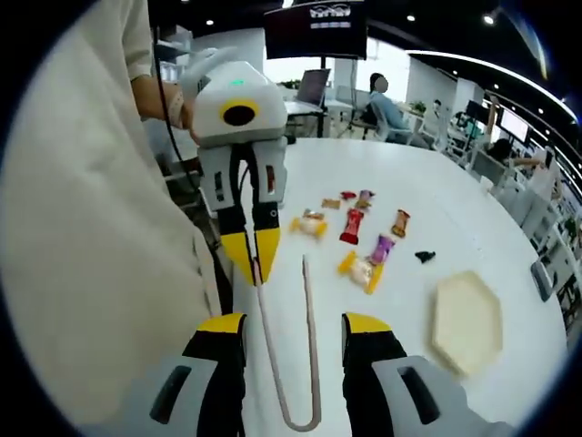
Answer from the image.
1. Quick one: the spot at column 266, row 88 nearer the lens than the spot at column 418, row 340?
Yep
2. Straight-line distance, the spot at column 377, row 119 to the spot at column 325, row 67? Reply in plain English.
My estimate is 138.4 cm.
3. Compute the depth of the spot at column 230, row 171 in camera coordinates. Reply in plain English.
I'd estimate 15.7 cm.
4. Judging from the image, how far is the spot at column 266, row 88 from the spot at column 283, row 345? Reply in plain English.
Roughly 27.4 cm.
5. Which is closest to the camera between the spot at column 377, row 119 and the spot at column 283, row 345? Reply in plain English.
The spot at column 283, row 345 is closer to the camera.
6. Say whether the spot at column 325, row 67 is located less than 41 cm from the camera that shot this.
Nope
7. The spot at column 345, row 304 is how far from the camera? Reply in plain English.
Around 26.5 cm.
